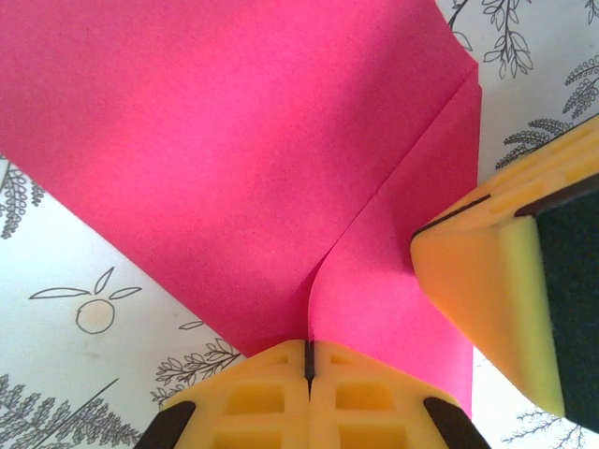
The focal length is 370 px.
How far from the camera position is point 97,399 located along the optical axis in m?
0.086

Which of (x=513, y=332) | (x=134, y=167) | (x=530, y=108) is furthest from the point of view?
(x=530, y=108)

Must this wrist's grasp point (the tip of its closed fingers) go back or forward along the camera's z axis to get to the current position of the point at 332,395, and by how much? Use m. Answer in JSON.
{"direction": "back", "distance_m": 0.029}

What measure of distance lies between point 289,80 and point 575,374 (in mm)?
79

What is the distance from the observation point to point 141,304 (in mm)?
85

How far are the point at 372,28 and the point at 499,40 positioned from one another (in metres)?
0.037

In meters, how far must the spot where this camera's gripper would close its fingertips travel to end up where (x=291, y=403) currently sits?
0.032

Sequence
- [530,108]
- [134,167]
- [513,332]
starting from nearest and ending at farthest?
[513,332] → [134,167] → [530,108]

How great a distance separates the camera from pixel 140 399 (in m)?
0.088

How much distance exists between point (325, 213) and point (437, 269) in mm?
29

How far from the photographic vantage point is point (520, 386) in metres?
0.063

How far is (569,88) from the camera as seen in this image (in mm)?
104

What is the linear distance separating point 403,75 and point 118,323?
0.092 metres

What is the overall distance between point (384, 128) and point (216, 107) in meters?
0.041

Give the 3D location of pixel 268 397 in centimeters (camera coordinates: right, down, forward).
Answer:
(-0.7, 3.4, 7.1)

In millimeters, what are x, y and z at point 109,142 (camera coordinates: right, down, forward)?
(-42, -18, 79)

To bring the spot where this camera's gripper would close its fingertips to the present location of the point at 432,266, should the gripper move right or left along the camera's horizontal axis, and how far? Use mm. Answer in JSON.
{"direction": "right", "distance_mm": 27}

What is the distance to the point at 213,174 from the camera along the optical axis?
0.085 meters

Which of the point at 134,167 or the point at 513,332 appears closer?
the point at 513,332

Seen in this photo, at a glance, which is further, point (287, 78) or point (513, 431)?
point (513, 431)

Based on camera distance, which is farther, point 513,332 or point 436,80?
point 436,80

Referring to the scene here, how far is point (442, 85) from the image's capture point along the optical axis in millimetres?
95

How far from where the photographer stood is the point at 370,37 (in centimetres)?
8.9

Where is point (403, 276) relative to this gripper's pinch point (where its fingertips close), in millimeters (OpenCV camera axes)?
(25, -21, 4)

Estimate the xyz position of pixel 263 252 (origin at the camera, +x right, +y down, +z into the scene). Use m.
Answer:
(-0.010, 0.007, 0.089)

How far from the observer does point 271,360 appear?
79 millimetres

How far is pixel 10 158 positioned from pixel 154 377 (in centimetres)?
5.8
